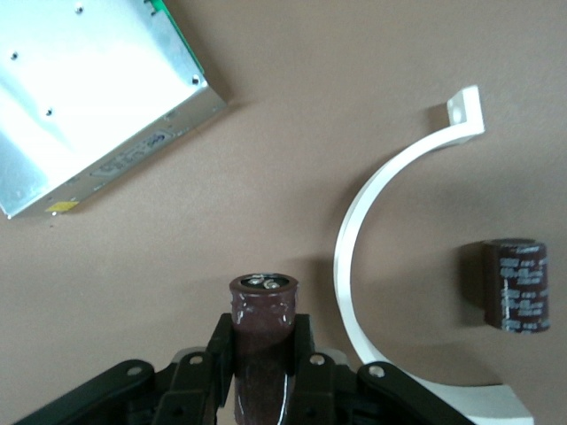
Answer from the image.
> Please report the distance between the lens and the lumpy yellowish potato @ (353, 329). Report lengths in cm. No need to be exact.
I'd need a view that shows the lumpy yellowish potato, and this one doesn't.
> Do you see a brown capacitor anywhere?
Yes
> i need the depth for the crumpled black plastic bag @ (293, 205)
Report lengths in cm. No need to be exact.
I'd need a view that shows the crumpled black plastic bag, and this one doesn't.
